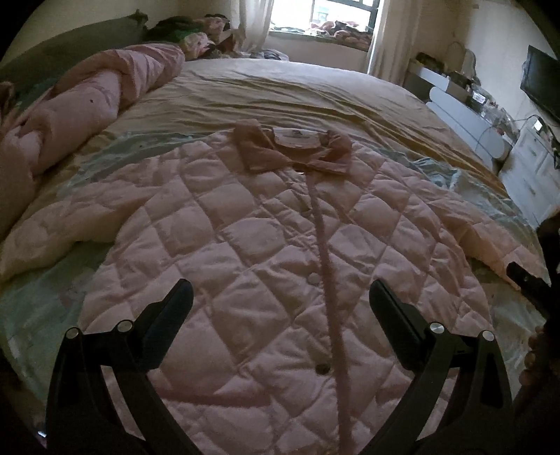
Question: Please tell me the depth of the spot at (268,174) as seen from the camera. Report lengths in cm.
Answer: 33.5 cm.

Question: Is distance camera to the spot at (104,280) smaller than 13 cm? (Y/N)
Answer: N.

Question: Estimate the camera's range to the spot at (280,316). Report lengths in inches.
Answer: 7.7 in.

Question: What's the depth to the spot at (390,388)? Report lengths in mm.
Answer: 142 mm.

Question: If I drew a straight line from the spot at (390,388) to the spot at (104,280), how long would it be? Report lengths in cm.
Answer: 33.4 cm.

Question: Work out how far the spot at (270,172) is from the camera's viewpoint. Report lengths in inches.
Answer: 13.4 in.

